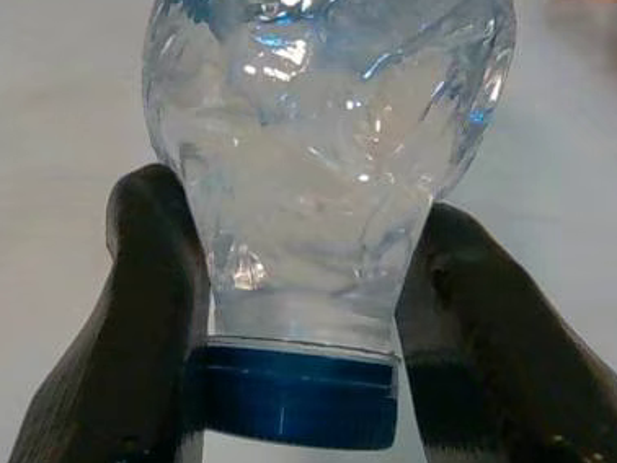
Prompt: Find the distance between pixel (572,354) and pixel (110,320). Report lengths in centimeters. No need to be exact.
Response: about 5 cm

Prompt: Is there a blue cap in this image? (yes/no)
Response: yes

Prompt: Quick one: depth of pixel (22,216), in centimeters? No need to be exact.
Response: about 27 cm

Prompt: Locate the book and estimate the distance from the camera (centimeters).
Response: not found

